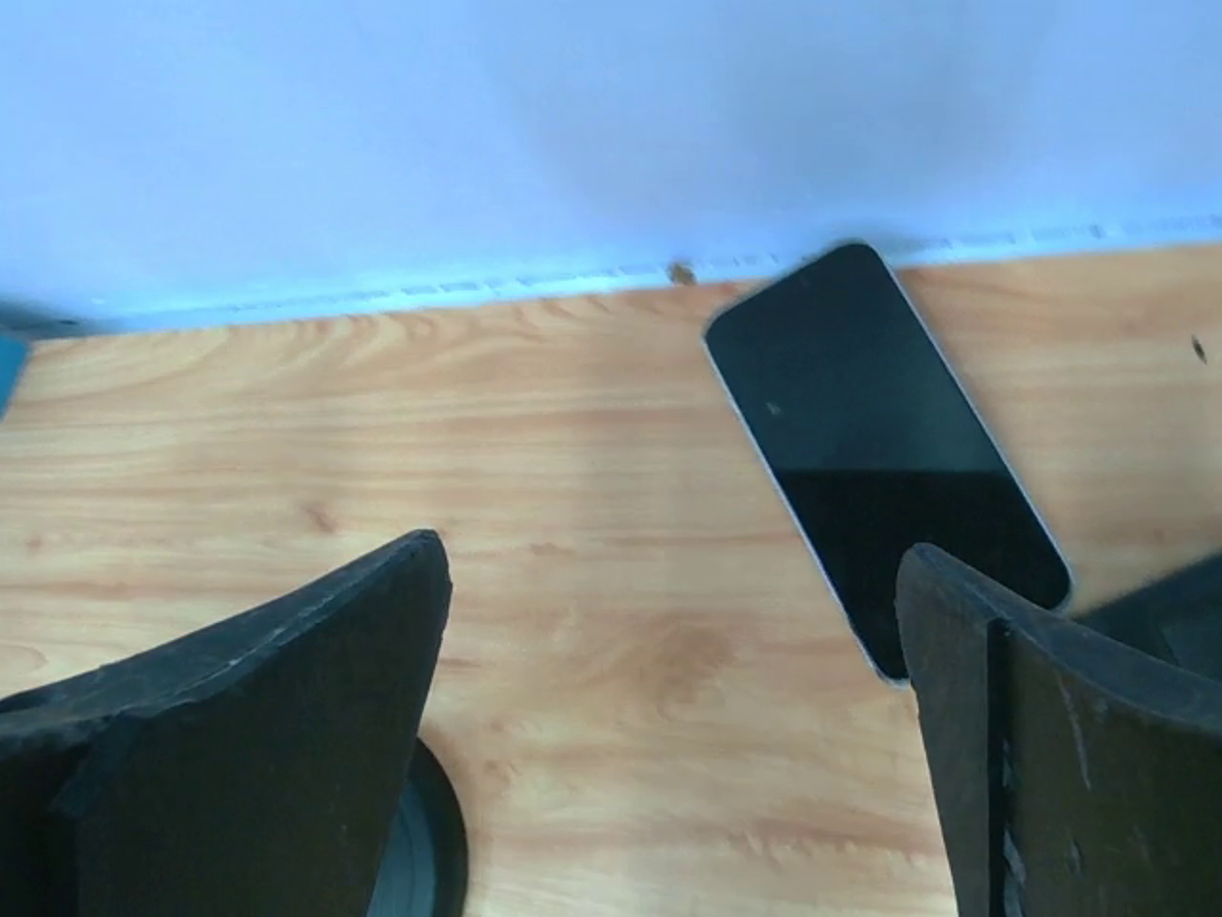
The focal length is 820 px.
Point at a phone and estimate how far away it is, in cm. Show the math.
Pixel: (886, 467)
Edges: (791, 513), (977, 411)
Span in the image = sqrt((977 - 791)^2 + (513 - 411)^2) = 212 px
True span: about 7.2 cm
Depth = focal length * true span / span in the image = 820 * 7.2 / 212 = 27.8 cm
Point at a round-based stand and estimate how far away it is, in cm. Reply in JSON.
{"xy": [432, 820], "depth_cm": 28.6}
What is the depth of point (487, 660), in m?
0.306
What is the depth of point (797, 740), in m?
0.275
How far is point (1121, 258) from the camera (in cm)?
28.1
